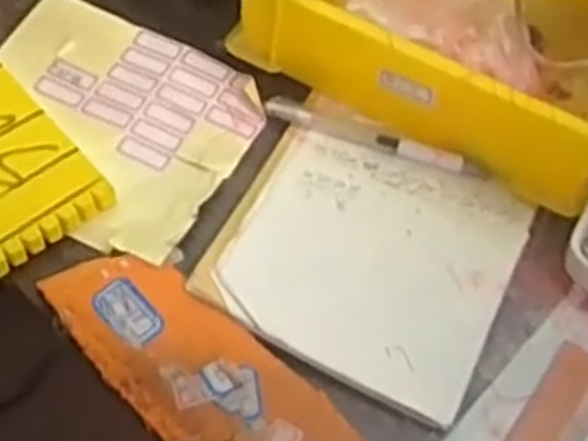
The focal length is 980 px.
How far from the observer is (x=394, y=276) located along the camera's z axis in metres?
0.529

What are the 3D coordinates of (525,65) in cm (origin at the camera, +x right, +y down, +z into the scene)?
(13.5, -9.1, 58.4)

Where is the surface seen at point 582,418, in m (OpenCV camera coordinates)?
(0.142, 0.098, 0.502)

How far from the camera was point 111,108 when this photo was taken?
579 mm

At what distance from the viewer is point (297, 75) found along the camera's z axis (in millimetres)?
591

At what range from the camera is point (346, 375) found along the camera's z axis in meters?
0.499

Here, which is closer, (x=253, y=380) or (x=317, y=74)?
(x=253, y=380)

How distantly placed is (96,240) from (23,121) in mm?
86

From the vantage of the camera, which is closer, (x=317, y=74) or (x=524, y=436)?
(x=524, y=436)

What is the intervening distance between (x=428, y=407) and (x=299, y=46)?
0.715 feet

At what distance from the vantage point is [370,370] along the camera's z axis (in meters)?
0.502

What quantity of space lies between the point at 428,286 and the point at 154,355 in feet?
0.491

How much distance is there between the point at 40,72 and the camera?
588 mm

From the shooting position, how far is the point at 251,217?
0.538 meters

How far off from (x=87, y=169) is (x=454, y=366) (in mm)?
223

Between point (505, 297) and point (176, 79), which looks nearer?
point (505, 297)

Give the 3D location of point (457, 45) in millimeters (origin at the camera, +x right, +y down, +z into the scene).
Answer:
(94, -101, 571)

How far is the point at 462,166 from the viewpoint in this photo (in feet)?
1.859

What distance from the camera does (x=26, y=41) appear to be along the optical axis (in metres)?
0.601

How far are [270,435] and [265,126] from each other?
0.625 ft

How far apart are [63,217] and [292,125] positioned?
146 millimetres
